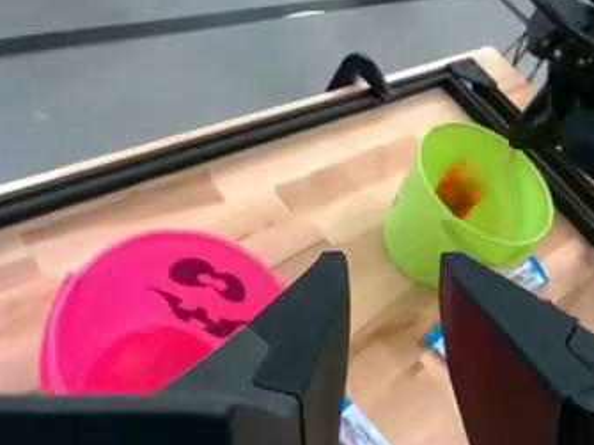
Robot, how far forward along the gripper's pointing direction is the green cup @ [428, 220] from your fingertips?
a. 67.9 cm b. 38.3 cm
b
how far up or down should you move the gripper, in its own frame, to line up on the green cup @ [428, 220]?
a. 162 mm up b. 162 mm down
b
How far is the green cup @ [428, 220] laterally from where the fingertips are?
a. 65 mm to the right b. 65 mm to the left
a
